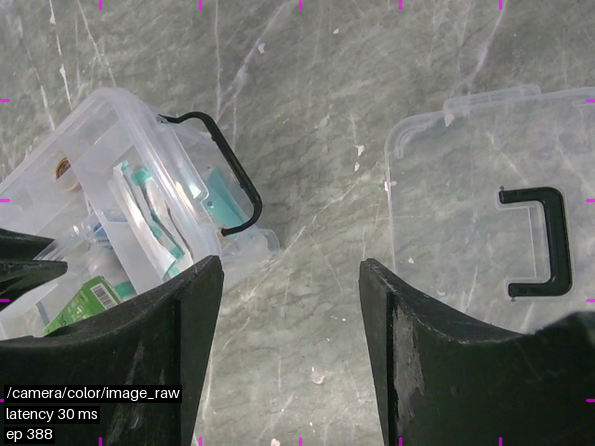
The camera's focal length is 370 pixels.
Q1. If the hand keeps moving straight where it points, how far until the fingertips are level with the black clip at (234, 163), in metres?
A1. 0.135

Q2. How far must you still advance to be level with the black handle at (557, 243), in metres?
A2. 0.069

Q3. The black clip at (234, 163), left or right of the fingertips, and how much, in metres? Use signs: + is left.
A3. 0.052

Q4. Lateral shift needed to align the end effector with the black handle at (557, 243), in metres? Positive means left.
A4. -0.182

